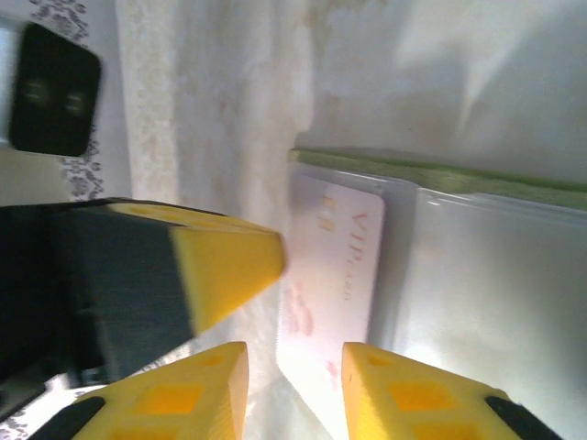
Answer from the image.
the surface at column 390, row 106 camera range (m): 0.11
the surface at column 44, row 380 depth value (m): 0.12
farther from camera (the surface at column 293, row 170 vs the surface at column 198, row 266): surface at column 293, row 170
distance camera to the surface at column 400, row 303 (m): 0.11
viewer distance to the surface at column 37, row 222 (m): 0.12
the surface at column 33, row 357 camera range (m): 0.12
